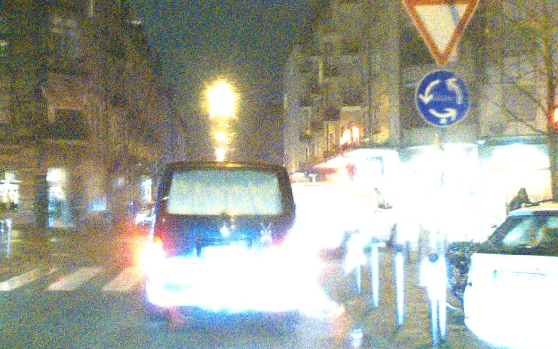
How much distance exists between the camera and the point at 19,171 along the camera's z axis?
41.0m

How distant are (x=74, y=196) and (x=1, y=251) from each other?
25.0m

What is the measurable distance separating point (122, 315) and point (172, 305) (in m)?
1.76

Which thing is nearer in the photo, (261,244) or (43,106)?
(261,244)

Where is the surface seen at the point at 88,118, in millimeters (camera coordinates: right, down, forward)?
(-11304, -3161, 45781)

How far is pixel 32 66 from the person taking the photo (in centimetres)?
4134

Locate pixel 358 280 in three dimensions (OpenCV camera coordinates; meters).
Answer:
(1.27, 1.62, 12.48)

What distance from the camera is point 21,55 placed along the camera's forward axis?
41.3 m

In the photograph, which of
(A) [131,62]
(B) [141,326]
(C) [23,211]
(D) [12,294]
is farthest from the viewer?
(A) [131,62]

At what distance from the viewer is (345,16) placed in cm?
841

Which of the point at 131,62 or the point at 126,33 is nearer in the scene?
the point at 126,33

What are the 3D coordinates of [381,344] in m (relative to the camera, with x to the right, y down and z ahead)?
(1.11, 1.75, 8.44)

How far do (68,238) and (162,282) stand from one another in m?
34.7

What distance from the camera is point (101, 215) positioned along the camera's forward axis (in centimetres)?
5093

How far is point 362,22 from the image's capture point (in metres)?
8.47

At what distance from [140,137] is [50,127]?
110 feet

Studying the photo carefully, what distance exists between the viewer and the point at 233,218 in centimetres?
867

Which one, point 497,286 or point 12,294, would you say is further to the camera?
point 12,294

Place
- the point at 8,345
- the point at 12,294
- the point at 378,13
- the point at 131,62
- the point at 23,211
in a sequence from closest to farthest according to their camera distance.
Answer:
the point at 8,345
the point at 378,13
the point at 12,294
the point at 23,211
the point at 131,62

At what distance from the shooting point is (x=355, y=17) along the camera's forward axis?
858 centimetres

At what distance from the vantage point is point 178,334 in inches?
343

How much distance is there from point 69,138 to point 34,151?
75.4 inches

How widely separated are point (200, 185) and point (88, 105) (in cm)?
3865
